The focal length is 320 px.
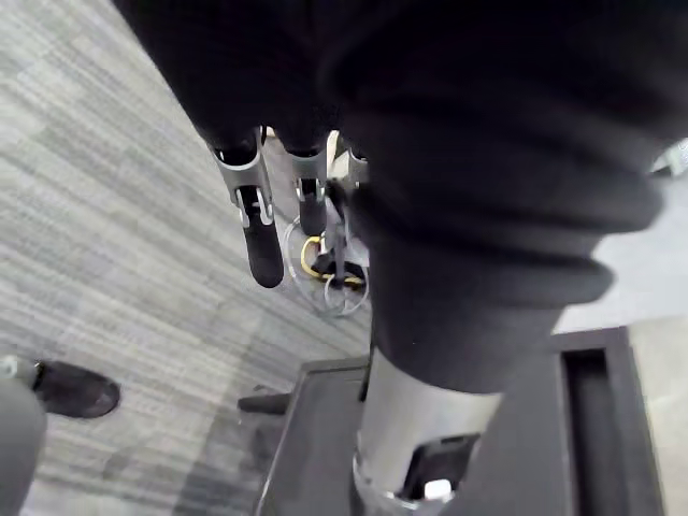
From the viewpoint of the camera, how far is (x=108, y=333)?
0.501 meters

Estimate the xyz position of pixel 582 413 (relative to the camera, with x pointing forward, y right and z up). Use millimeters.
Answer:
(197, 139, -88)

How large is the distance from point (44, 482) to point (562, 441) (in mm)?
606

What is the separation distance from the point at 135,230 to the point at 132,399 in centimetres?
27.9

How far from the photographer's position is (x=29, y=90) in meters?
0.515

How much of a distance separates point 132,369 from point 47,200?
0.957 ft

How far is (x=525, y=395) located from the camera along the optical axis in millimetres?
225

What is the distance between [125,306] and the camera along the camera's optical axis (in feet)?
1.721

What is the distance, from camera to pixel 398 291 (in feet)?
0.192

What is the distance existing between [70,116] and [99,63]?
0.456ft

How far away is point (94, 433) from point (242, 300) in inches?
11.84

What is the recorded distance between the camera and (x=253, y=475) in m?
0.585

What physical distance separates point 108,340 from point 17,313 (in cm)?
11.4

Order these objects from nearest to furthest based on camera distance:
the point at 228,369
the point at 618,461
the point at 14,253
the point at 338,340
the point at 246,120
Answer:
the point at 246,120
the point at 618,461
the point at 14,253
the point at 228,369
the point at 338,340

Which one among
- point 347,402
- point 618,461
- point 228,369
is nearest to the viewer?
point 618,461

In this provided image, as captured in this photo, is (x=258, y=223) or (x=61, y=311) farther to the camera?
(x=61, y=311)

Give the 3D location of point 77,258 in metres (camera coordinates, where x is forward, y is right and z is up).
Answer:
(0.500, -0.429, 0.017)

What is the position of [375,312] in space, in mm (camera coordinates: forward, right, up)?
(64, 4, -8)

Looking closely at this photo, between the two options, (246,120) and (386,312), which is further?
(246,120)

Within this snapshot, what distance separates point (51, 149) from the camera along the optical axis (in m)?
0.513

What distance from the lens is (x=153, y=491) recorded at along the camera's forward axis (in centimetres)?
48.9

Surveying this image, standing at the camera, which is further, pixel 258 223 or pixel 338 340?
pixel 338 340

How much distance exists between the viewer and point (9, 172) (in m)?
0.471
